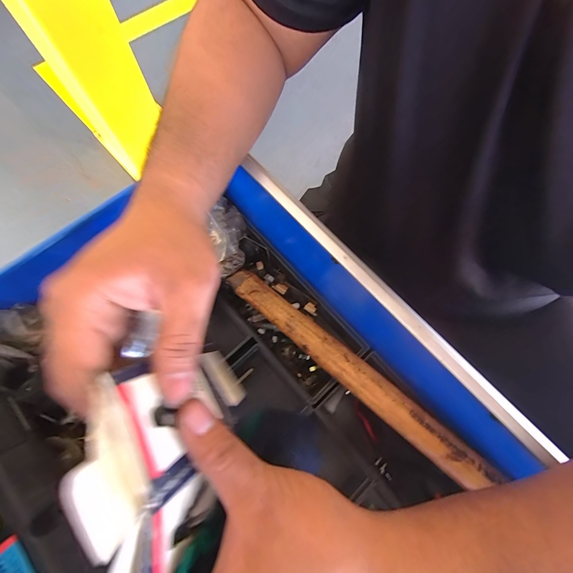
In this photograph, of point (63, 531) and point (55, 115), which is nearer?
point (63, 531)

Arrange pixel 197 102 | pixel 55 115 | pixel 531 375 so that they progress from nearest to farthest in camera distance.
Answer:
pixel 197 102 < pixel 531 375 < pixel 55 115

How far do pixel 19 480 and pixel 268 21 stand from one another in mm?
432

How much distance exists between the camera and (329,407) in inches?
13.11

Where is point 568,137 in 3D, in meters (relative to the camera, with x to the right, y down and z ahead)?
(0.149, -0.079, 0.151)

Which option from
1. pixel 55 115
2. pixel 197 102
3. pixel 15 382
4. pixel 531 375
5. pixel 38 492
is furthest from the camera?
pixel 55 115

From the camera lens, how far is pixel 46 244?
0.913 feet

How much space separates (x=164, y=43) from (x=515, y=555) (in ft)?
5.190

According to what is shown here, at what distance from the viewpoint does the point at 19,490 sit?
9.02 inches

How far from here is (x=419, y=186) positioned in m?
0.236

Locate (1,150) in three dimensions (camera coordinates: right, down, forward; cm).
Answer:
(-110.7, -52.8, 110.7)

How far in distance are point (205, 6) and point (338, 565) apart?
0.388m

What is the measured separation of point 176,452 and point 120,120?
1328 millimetres

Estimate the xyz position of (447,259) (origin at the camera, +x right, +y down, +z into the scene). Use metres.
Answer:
(0.154, -0.025, 0.272)

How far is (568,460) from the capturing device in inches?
7.68

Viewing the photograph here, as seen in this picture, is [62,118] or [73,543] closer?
[73,543]

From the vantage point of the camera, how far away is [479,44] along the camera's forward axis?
0.155 m

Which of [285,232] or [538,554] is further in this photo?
[285,232]

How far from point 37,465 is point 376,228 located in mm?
383

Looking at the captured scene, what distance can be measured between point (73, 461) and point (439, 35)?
469mm

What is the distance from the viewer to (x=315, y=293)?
0.360 m

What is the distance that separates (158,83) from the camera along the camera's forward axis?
116.6 cm

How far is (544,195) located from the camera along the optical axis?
17.8 centimetres
